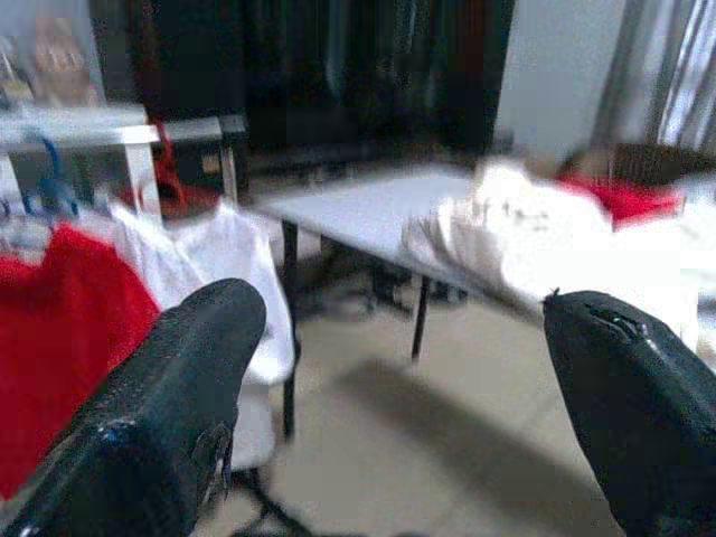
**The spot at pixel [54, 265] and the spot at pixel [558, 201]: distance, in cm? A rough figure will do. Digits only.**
76

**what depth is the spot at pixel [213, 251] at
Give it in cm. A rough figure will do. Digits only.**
69

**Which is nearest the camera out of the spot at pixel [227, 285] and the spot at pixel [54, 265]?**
spot at pixel [227, 285]

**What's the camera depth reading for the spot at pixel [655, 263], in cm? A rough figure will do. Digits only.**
66

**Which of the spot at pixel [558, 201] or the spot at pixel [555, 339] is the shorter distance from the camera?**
spot at pixel [555, 339]

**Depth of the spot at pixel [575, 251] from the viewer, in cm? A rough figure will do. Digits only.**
60

